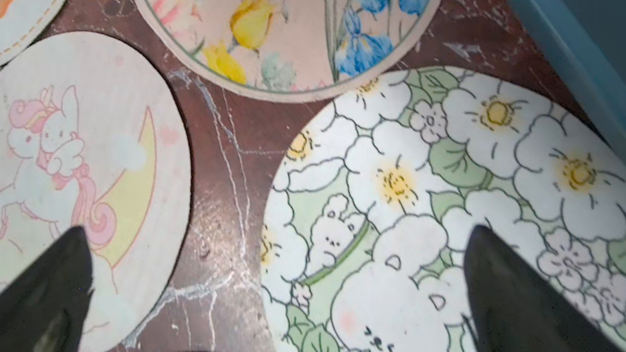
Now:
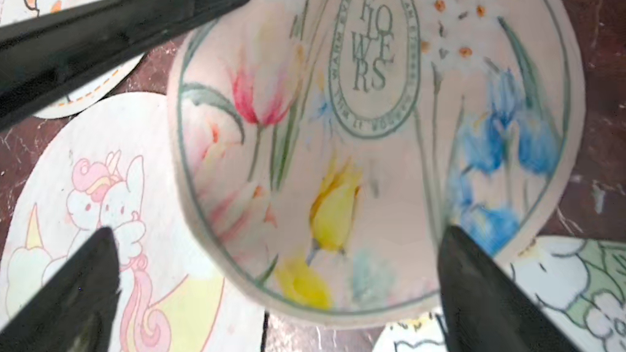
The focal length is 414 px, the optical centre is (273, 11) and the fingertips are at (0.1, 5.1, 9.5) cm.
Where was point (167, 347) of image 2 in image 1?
[114, 227]
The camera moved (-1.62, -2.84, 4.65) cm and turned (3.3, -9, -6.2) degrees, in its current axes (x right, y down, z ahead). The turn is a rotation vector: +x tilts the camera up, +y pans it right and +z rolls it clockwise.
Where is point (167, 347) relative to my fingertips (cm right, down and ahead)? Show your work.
Match in image 1: (114, 227)
Lens distortion: small
Corrected for the turn = (114, 227) rotated by (-3.3, 9, 6.2) degrees = (158, 231)
Shift in y = 231 - 347 = -116 px
Pixels from centre = 231 - 11 = 220 px
Depth = (focal length * move down - pixels from centre * move ahead) / shift = (414 * (-2.84) - 220 * 4.65) / (-116) = (-1175.76 - 1023) / (-116) = -2198.76 / (-116) = 19.0 cm
Right of the camera: about -4.9 cm
Down from the camera: about 14.4 cm
Offset = (right, down, depth) - fingertips = (-4.9, 14.4, 19.0) - (0.1, 5.1, 9.5) = (-5.0, 9.3, 9.5) cm
Between the fingers? no
